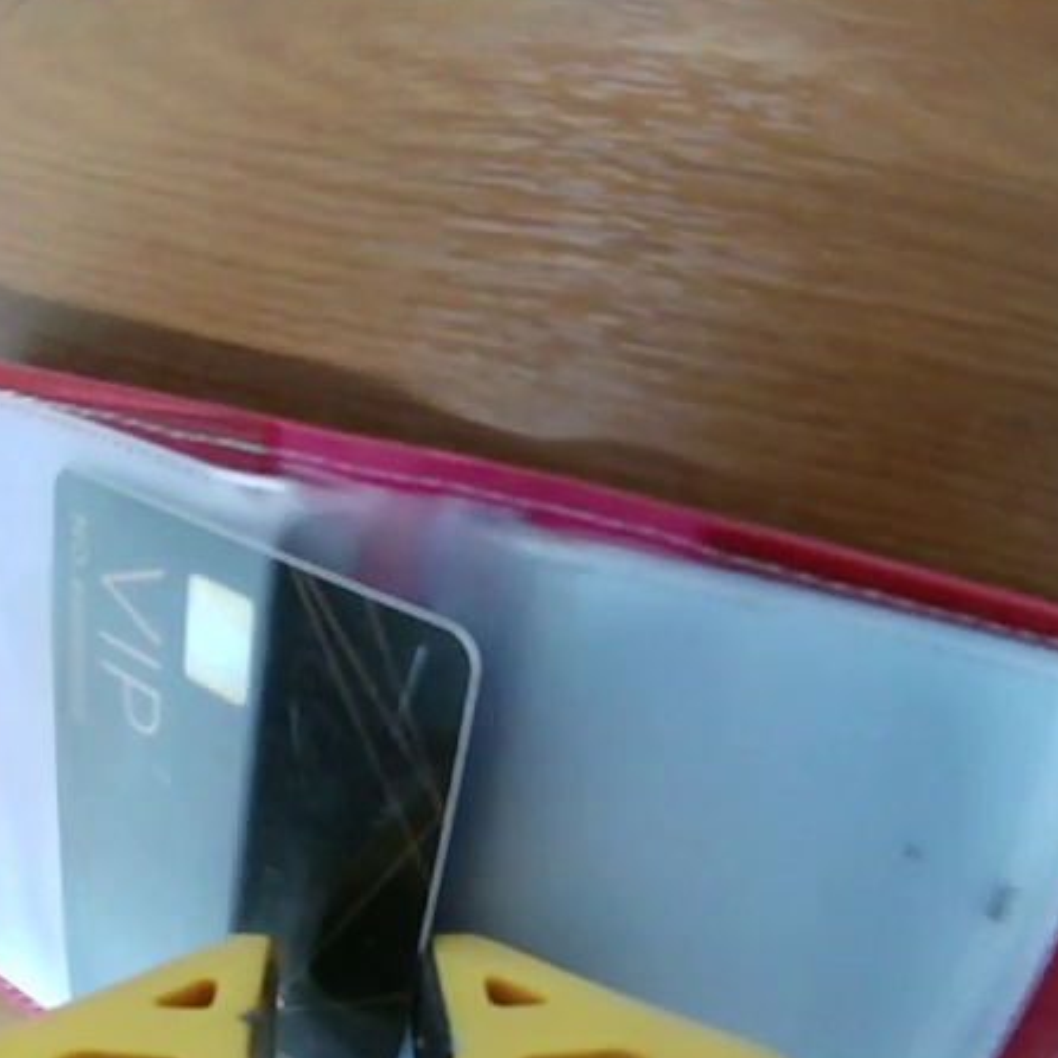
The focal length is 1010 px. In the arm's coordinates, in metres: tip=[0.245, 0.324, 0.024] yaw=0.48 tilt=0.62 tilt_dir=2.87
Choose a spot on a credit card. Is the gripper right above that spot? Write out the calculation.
Credit card: at (162, 705)
Going straight down, the gripper lands at: (444, 908)
Gap right in the image: about -0.031 m
Gap up in the image: about 0.021 m
Image right, in the arm's axes = (cos(yaw), sin(yaw)) = (cos(0.48), sin(0.48)) = (0.887, 0.462)
Image up, in the arm's axes = (-sin(yaw), cos(yaw)) = (-0.462, 0.887)
Move = gap right * image right + gap up * image up = -0.031 * (0.887, 0.462) + 0.021 * (-0.462, 0.887) = (-0.037, 0.004) m
New position = tip + move = (0.245, 0.324) + (-0.037, 0.004) = (0.208, 0.328) m
Length of the move = sqrt((-0.037)^2 + 0.004^2) = 0.037 m
Lined up (within 0.02 m)? 0.037 >= 0.02, so no
